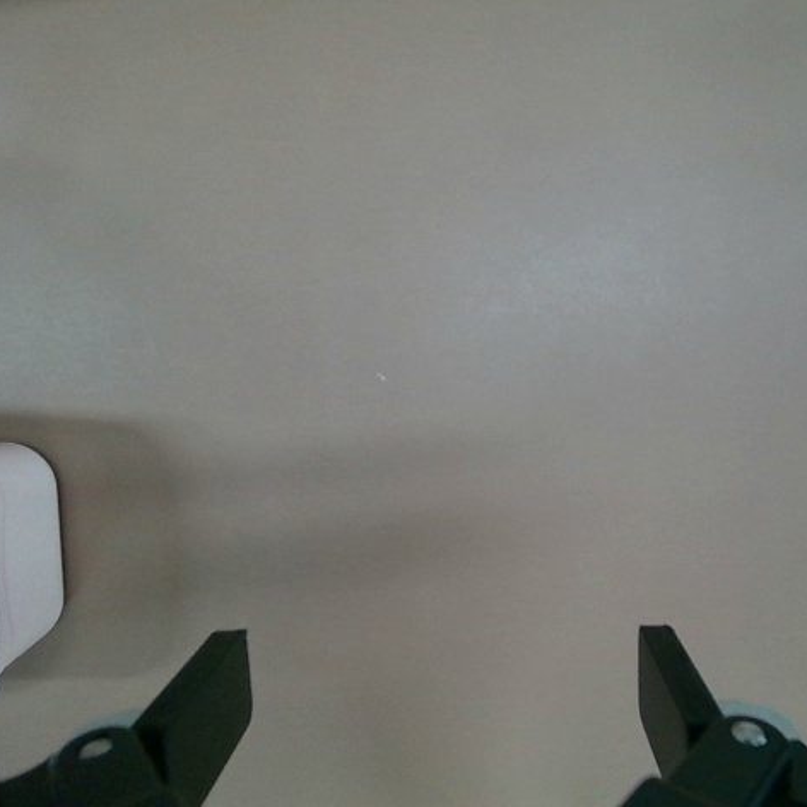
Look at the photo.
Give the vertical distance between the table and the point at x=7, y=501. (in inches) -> 4.0 inches
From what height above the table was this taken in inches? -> 25.0 inches
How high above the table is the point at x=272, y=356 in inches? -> 0.0 inches
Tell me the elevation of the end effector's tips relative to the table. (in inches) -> 18.7 inches
